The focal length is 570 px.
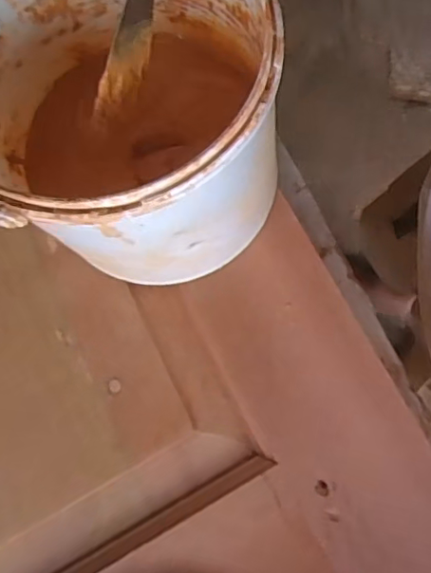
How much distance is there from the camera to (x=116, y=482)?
16.62 inches

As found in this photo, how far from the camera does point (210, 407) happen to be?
426 millimetres

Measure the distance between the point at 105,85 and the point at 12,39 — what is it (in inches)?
4.12

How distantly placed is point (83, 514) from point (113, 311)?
13.3 centimetres

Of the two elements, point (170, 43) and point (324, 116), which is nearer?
point (170, 43)

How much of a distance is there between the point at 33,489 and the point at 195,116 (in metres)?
0.276

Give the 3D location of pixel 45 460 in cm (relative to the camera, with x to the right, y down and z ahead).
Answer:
(-11.4, 11.4, 42.8)

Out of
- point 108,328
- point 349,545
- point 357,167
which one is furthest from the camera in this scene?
point 357,167

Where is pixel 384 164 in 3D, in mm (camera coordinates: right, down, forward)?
(416, -303, 1335)

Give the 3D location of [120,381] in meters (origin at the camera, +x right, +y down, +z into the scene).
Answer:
(-0.066, 0.064, 0.432)

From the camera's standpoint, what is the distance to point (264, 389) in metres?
0.413

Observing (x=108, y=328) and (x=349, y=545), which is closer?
(x=349, y=545)

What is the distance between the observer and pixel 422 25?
1424 millimetres

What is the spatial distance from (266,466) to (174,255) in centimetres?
15.9

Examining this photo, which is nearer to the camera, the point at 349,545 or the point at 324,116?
the point at 349,545

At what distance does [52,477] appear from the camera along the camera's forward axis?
1.398 feet

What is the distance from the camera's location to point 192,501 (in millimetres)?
409

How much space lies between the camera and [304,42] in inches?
54.32

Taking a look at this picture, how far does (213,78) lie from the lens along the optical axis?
0.391m

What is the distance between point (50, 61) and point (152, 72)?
7.0 centimetres

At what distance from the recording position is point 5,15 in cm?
33.1

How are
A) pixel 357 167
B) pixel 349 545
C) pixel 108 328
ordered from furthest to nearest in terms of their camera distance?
1. pixel 357 167
2. pixel 108 328
3. pixel 349 545
